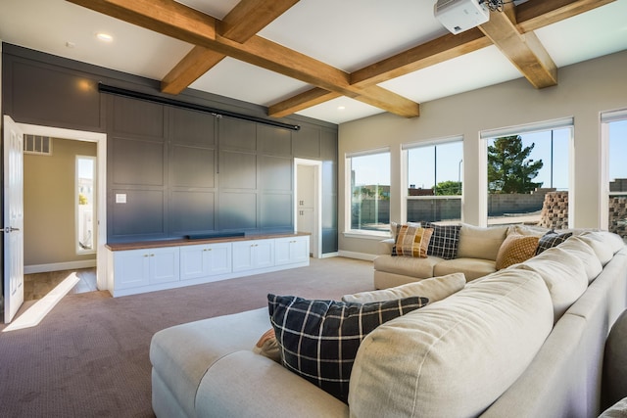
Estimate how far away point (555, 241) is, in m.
3.004
